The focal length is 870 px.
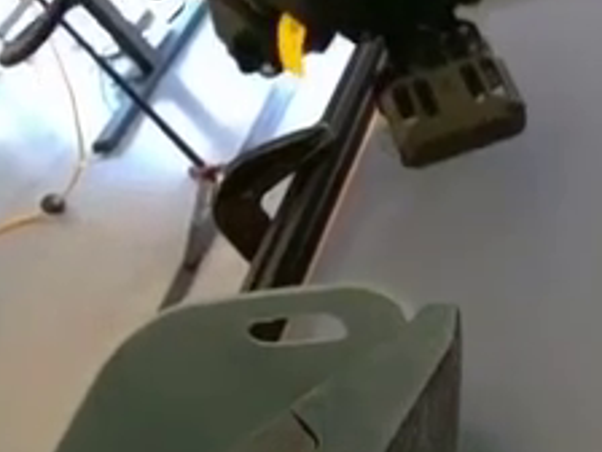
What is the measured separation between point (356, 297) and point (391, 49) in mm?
123

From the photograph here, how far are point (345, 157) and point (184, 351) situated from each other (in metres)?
0.170

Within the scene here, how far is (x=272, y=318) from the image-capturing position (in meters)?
0.332

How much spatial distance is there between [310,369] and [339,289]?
0.173 ft

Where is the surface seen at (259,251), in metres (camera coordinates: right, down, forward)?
(-0.019, 0.013, 0.456)

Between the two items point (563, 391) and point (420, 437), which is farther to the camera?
point (563, 391)

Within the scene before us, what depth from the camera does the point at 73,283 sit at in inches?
92.03

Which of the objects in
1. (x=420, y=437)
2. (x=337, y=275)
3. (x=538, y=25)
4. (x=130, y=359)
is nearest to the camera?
(x=420, y=437)

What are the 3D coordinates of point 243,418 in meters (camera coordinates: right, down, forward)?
(-0.021, 0.078, 0.374)

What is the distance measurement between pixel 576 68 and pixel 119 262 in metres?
1.945

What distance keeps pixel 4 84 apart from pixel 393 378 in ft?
12.431

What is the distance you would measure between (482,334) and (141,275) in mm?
1881

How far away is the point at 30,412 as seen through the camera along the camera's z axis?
2066mm

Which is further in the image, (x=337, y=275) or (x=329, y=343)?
(x=337, y=275)

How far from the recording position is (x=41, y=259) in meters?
2.514

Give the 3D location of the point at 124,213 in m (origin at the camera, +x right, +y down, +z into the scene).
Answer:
(-0.436, -0.034, 2.427)

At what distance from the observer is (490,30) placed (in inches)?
19.75

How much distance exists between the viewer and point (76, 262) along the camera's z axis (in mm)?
2403

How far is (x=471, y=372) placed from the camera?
346 mm

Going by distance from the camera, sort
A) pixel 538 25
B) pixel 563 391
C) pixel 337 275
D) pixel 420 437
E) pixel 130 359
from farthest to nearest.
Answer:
pixel 538 25, pixel 337 275, pixel 130 359, pixel 563 391, pixel 420 437

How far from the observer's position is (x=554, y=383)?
31.7 centimetres

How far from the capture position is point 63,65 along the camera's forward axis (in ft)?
10.860

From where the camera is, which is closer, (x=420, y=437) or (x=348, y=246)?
(x=420, y=437)
